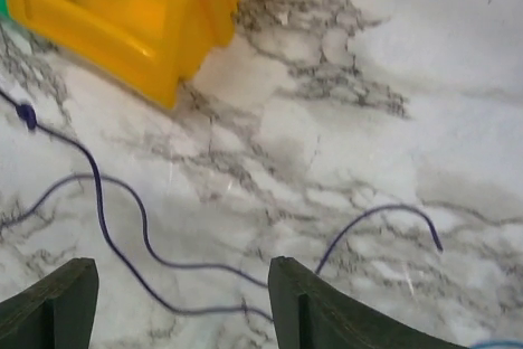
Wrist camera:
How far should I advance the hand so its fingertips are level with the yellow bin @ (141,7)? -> approximately 19.4 centimeters
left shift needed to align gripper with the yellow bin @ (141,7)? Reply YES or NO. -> YES
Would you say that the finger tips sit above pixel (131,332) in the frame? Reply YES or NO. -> YES
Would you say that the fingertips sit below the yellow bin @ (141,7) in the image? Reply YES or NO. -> YES
